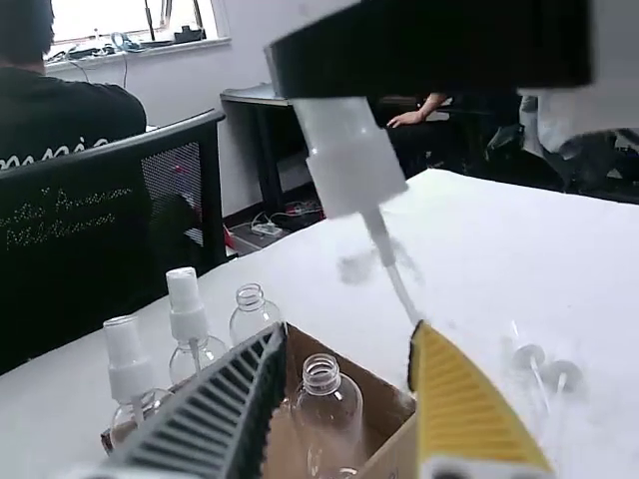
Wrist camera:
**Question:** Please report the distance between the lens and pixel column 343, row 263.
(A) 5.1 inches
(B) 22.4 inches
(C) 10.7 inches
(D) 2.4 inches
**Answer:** (B) 22.4 inches

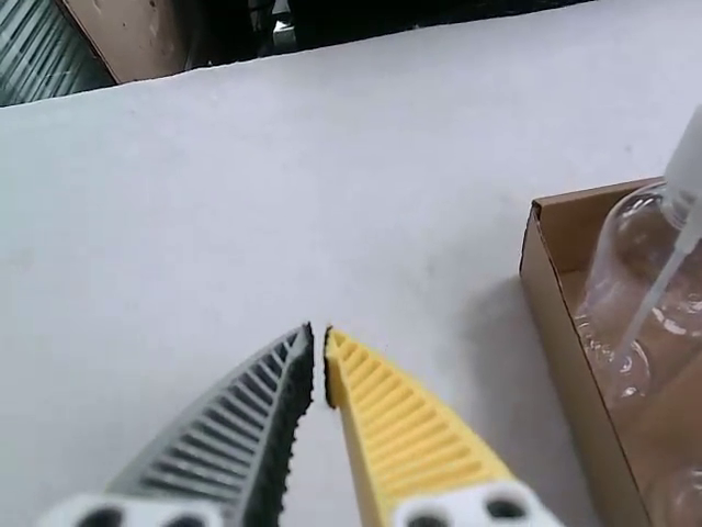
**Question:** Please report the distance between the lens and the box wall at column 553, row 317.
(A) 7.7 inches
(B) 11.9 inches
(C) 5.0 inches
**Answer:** (A) 7.7 inches

